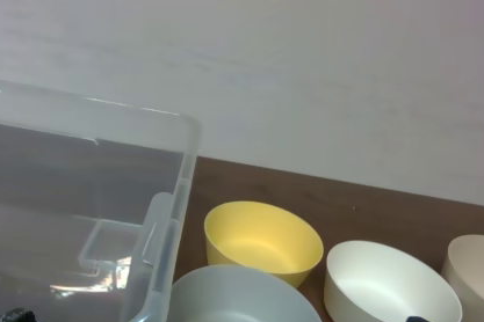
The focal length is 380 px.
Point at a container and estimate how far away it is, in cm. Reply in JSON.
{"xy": [385, 288], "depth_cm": 38.4}
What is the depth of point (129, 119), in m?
0.344
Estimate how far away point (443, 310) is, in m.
0.333
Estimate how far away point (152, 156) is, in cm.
35.8
